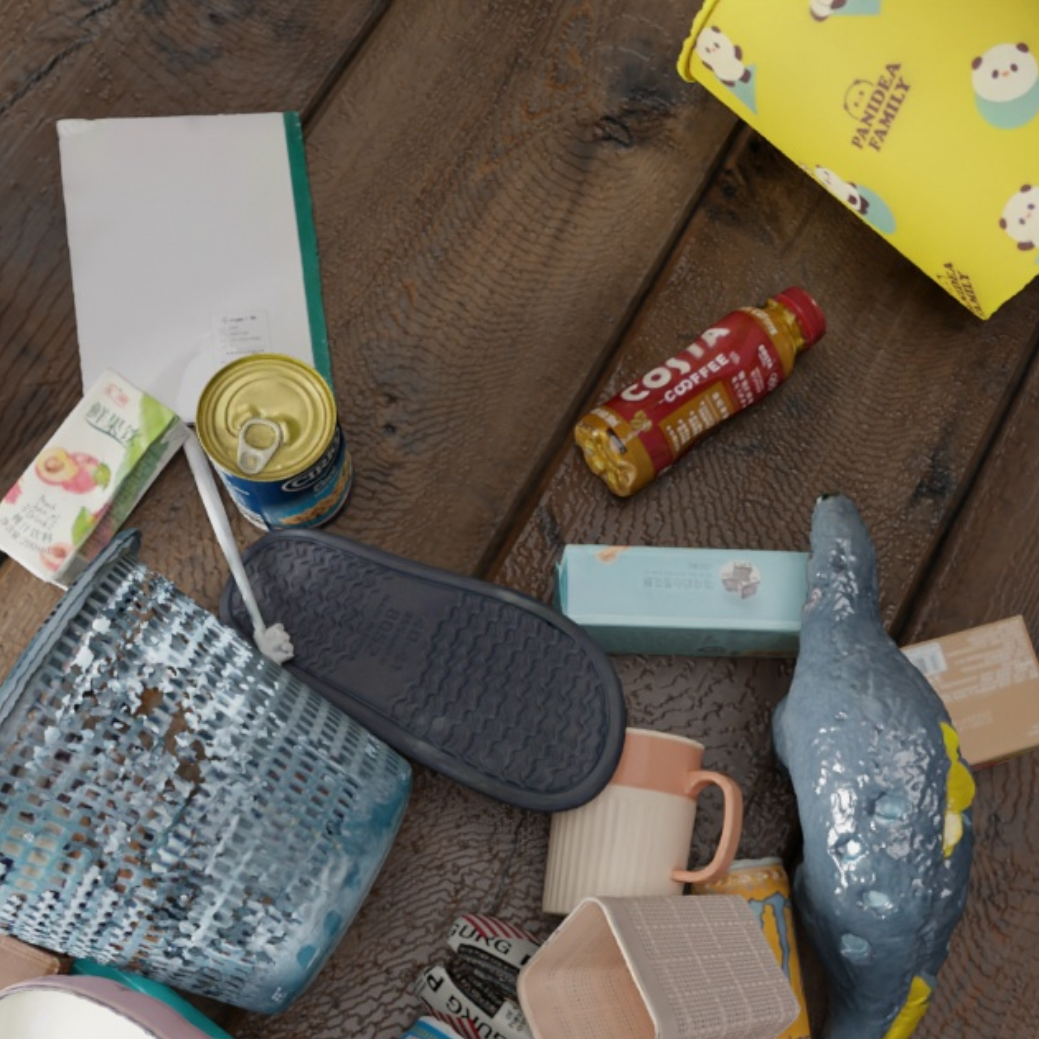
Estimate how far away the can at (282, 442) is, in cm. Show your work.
Opposite edges: (272, 353), (272, 530)
True span ≈ 10.3 cm
Span in the image = 530 − 353 = 177 px
Focal length ≈ 1510 px
Distance = focal length × true span ÷ span in the image = 1510 × 10.3 ÷ 177 = 87.9 cm
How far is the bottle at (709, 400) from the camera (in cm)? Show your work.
Opposite edges: (589, 469), (814, 302)
True span ≈ 17.8 cm
Span in the image = √((814 − 589)² + (469 − 302)²) = 280 px
Distance = focal length × true span ÷ span in the image = 1510 × 17.8 ÷ 280 = 96.0 cm
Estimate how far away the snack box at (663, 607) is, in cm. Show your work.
Opposite edges: (552, 599), (802, 607)
True span ≈ 15.2 cm
Span in the image = √((802 − 552)² + (607 − 599)²) = 250 px
Distance = focal length × true span ÷ span in the image = 1510 × 15.2 ÷ 250 = 91.8 cm
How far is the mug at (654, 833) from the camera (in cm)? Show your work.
Opposite edges: (550, 821), (741, 821)
True span ≈ 10.9 cm
Span in the image = 741 − 550 = 191 px
Distance = focal length × true span ÷ span in the image = 1510 × 10.9 ÷ 191 = 86.2 cm
